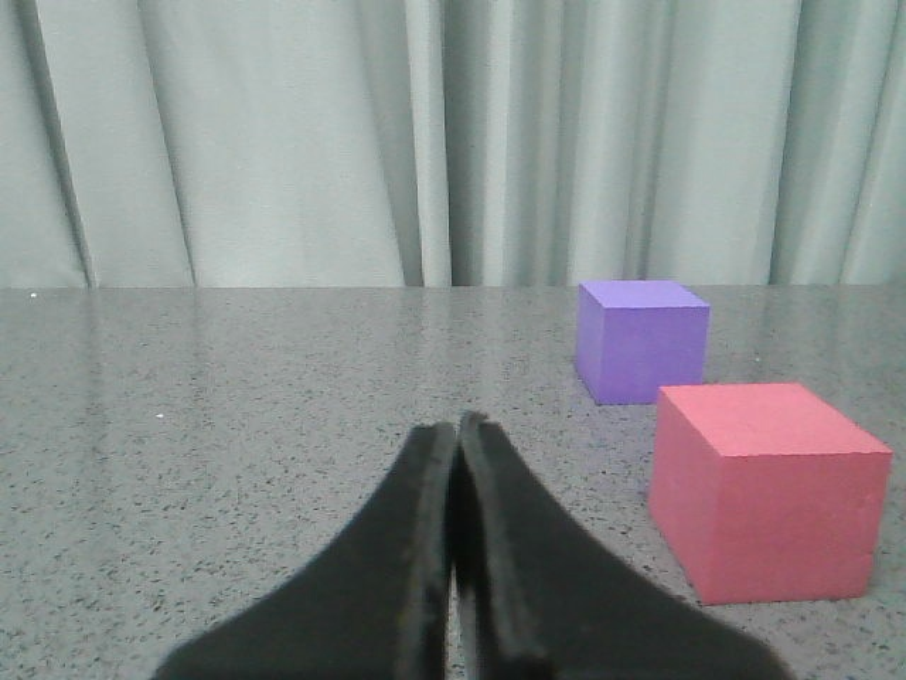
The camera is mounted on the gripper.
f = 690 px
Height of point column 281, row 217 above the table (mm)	66
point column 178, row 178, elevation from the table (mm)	101
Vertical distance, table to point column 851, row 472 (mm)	51
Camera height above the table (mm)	171
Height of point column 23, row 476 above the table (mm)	0
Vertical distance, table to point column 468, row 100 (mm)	170
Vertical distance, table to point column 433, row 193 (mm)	88
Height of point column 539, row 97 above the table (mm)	173
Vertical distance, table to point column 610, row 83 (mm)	185
